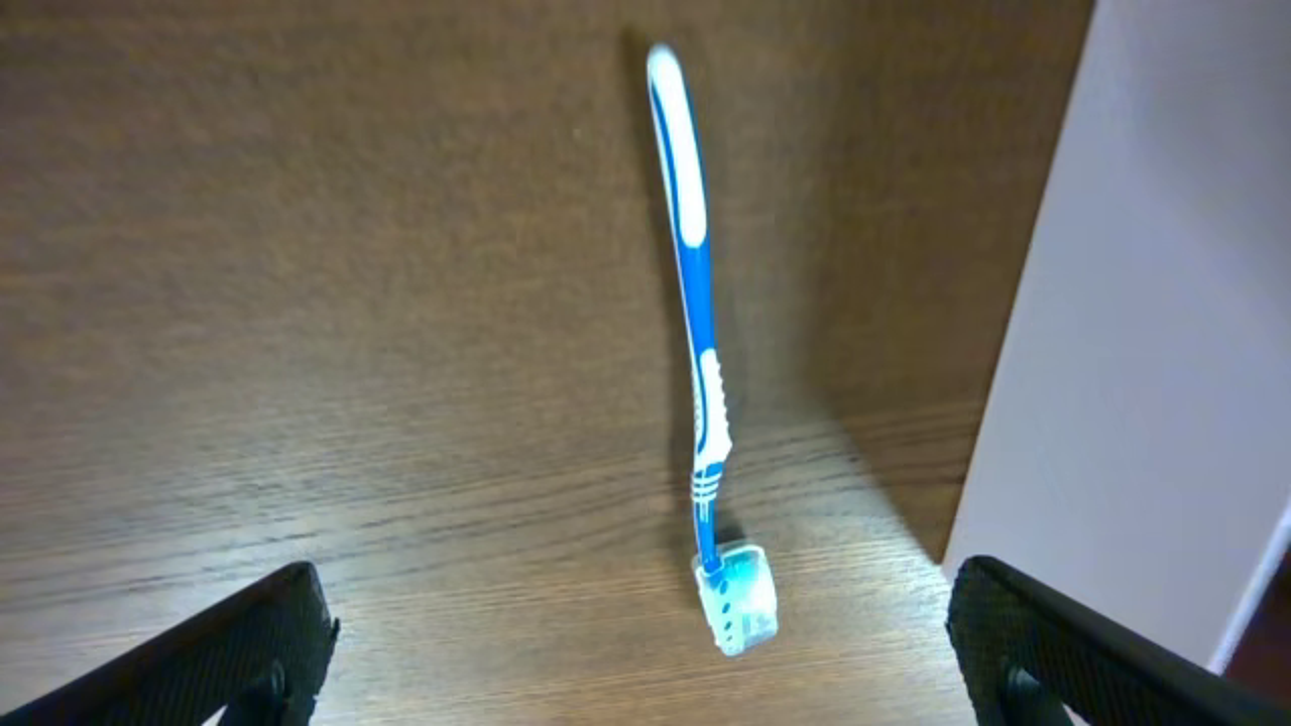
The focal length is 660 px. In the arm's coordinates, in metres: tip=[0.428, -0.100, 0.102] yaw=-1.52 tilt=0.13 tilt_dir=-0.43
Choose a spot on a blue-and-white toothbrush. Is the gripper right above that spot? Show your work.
Blue-and-white toothbrush: at (733, 571)
Going straight down, the gripper lands at: (623, 354)
Gap right in the picture ≈ 0.035 m
Gap up in the picture ≈ -0.072 m
Picture right, in the arm's axes = (cos(yaw), sin(yaw)) = (cos(-1.52), sin(-1.52)) = (0.051, -0.999)
Picture up, in the arm's axes = (-sin(yaw), cos(yaw)) = (0.999, 0.051)
Move = gap right × picture right + gap up × picture up = 0.035 × (0.051, -0.999) + (-0.072) × (0.999, 0.051) = (-0.070, -0.039) m
Target = tip + move = (0.428, -0.100) + (-0.070, -0.039) = (0.358, -0.139) m
Length of the move = √((-0.070)² + (-0.039)²) = 0.080 m
Lined up (within 0.02 m)? 0.080 ≥ 0.02, so no
